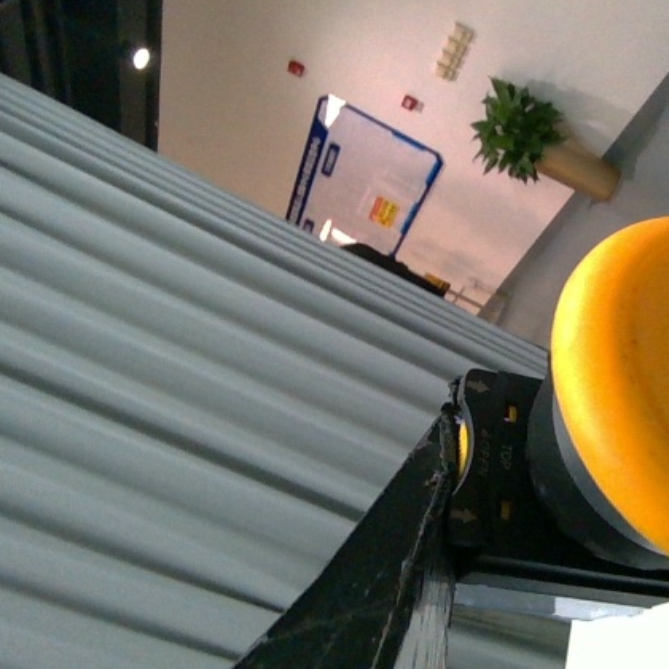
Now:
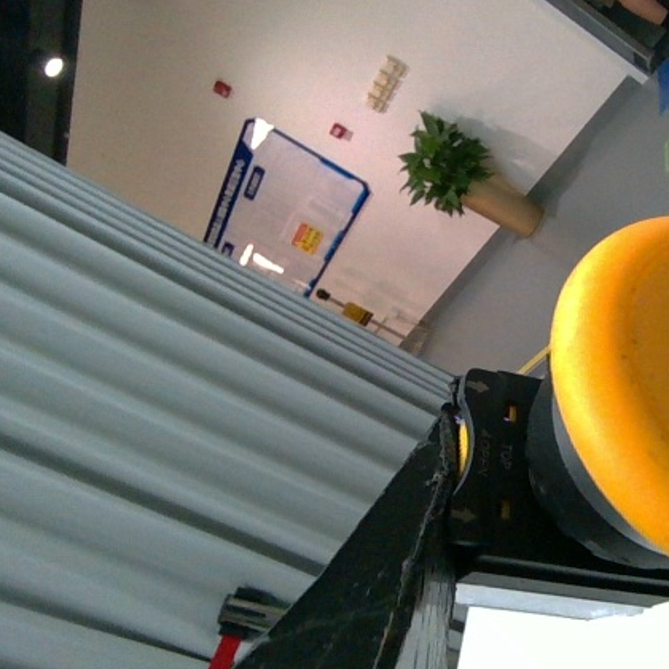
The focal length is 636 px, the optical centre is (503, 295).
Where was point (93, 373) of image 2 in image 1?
[193, 351]
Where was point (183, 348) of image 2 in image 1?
[275, 324]
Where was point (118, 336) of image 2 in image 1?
[214, 315]
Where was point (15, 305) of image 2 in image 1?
[120, 288]
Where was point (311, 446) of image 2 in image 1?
[400, 418]
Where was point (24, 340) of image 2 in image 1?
[131, 320]
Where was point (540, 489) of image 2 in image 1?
on the gripper
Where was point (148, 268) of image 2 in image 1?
[238, 248]
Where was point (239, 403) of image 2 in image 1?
[330, 377]
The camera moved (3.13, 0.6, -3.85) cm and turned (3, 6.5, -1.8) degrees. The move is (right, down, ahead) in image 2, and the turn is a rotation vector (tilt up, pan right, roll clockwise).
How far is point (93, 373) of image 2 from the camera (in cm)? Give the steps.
In image 1: (193, 351)
Lens distortion: small
Corrected for the turn = (193, 351) rotated by (-3, -6.5, 1.8) degrees = (94, 378)
Parallax in y = 378 - 373 = 5 px, too small to triangulate
Depth: about 160.0 cm
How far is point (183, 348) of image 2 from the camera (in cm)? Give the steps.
In image 1: (275, 324)
Lens distortion: small
Corrected for the turn = (275, 324) rotated by (-3, -6.5, 1.8) degrees = (187, 351)
Parallax in x = 187 - 183 = 4 px, too small to triangulate
Depth: about 173.0 cm
